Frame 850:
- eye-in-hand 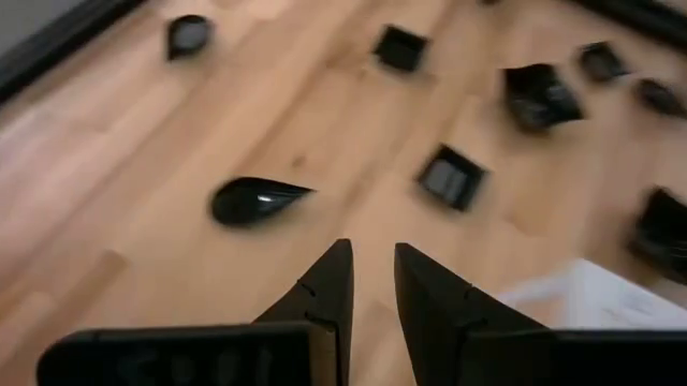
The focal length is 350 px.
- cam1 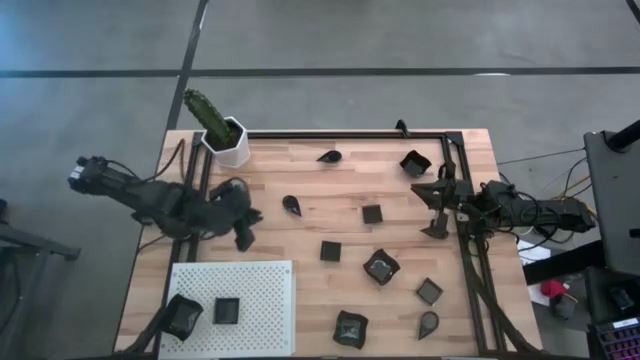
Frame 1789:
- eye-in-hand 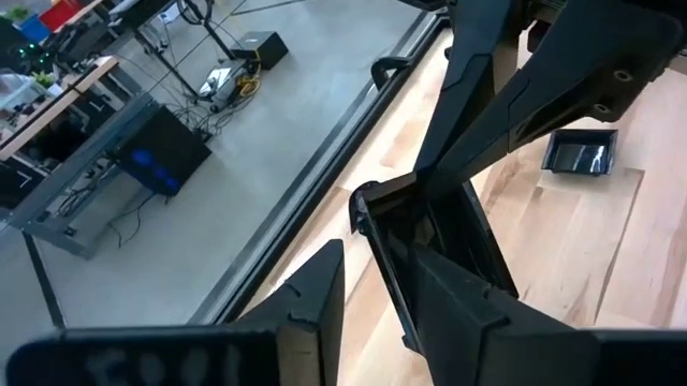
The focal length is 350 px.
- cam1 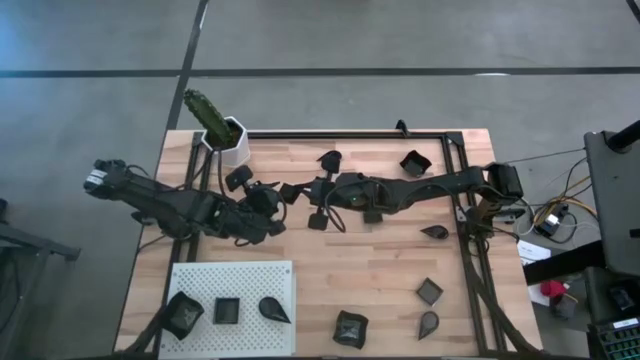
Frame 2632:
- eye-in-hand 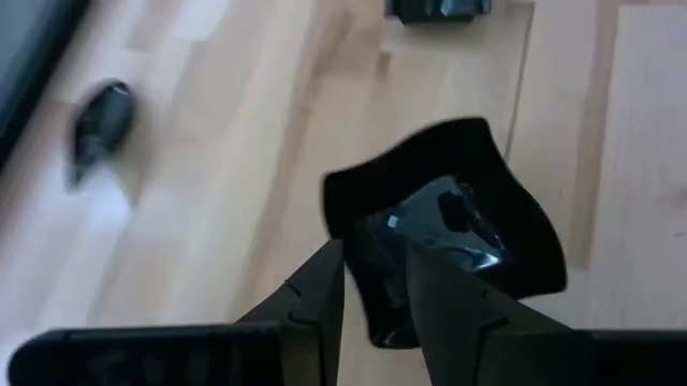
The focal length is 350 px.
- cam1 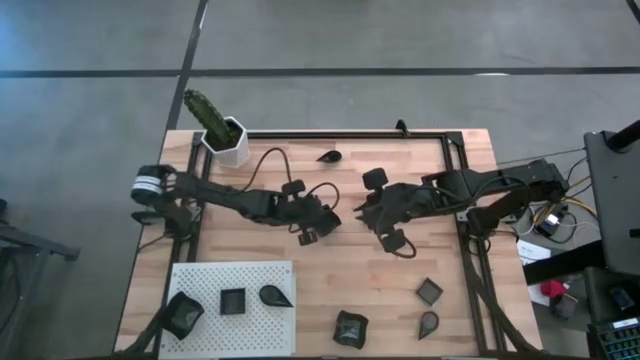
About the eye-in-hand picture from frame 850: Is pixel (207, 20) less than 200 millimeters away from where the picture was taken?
no
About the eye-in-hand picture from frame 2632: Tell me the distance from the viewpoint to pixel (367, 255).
approx. 157 millimeters
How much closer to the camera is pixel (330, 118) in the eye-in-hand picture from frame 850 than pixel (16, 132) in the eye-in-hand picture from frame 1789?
1682 millimeters
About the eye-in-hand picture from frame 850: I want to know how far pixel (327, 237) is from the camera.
approx. 329 millimeters
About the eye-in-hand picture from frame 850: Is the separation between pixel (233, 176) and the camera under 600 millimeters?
yes
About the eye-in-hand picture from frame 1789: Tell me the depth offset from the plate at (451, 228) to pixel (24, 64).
approx. 2329 millimeters
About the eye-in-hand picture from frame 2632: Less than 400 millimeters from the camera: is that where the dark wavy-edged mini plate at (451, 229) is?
yes
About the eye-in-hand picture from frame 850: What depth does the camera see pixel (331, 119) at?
approx. 386 millimeters
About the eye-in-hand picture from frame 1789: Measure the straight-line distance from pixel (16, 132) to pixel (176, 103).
approx. 1243 millimeters
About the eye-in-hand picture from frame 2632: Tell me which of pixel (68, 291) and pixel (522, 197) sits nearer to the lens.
pixel (522, 197)
